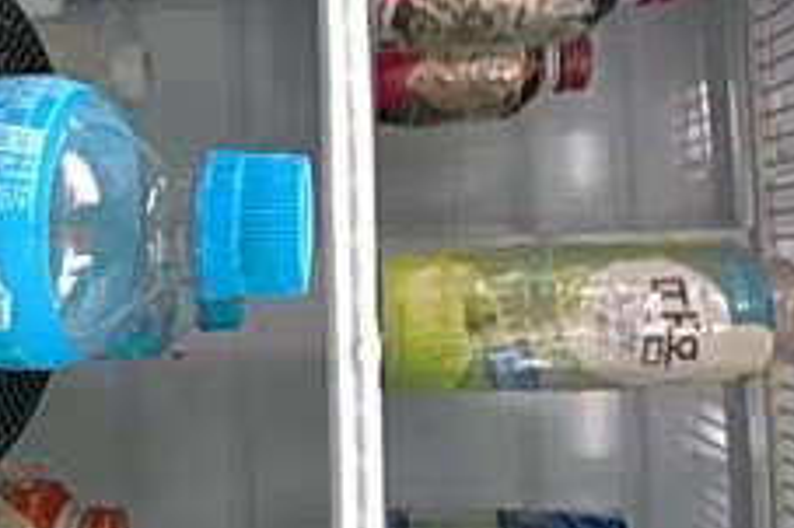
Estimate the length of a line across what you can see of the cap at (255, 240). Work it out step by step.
Real size ~ 3.0 cm
Edge pixels: (255, 155), (255, 295)
Apparent size = 295 - 155 = 140 px
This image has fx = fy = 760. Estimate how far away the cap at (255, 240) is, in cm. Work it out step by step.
Depth = focal length * real size / apparent size = 760 * 3.0 / 140 = 16.3 cm
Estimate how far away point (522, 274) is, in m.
0.28
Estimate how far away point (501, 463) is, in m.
0.57
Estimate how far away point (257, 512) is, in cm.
58.5
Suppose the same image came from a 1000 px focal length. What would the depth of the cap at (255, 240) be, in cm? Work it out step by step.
Depth = focal length * real size / apparent size = 1000 * 3.0 / 140 = 21.4 cm
